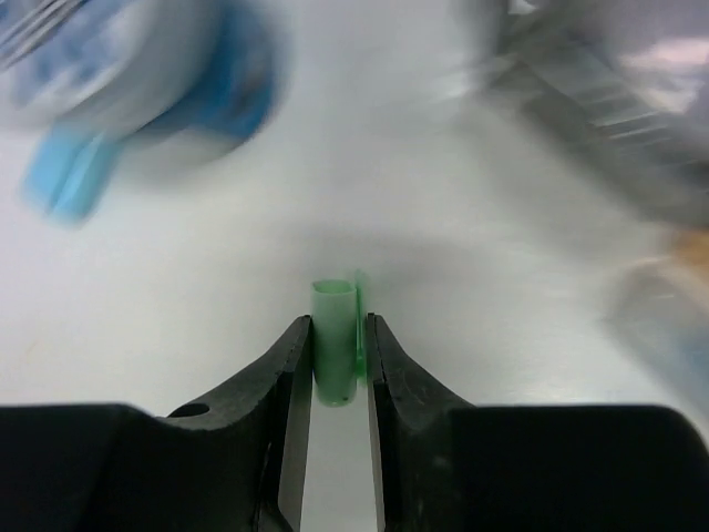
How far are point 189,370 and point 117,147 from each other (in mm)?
93

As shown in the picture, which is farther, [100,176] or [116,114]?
[100,176]

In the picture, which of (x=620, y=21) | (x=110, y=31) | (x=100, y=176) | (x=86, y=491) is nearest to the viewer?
(x=86, y=491)

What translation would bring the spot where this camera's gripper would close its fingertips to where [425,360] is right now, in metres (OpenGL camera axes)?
(0.030, -0.014, -0.008)

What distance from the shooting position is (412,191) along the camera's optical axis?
14.9cm

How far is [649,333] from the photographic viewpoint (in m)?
0.138

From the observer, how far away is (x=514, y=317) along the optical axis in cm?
14.9

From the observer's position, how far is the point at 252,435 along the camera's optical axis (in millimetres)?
68

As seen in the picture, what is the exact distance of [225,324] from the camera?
0.566ft

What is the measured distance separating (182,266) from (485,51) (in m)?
0.134

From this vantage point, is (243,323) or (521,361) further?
(243,323)

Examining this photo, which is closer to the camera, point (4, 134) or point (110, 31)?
point (110, 31)

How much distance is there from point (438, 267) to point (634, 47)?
0.087 metres

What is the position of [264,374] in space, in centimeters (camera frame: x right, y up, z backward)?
(-2.0, -2.3, -9.4)

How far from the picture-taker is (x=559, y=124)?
0.135 meters

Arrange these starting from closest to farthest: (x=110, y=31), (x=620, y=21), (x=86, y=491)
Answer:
(x=86, y=491), (x=110, y=31), (x=620, y=21)

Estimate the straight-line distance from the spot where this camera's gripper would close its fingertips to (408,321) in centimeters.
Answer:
2.5

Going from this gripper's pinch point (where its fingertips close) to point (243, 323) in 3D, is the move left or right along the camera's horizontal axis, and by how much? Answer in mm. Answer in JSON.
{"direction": "left", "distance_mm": 39}

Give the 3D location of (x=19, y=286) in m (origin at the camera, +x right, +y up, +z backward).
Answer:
(-0.150, -0.008, -0.192)

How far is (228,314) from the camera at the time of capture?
0.172 meters

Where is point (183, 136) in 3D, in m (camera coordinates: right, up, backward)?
(-0.065, 0.049, -0.162)

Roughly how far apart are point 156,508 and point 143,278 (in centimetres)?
15.1

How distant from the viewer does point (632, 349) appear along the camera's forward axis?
141 millimetres

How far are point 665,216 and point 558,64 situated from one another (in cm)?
5.7

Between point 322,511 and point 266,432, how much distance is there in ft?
0.397

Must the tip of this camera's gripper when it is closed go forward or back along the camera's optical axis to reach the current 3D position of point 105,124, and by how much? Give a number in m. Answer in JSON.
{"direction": "back", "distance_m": 0.048}

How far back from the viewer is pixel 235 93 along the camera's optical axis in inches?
5.21
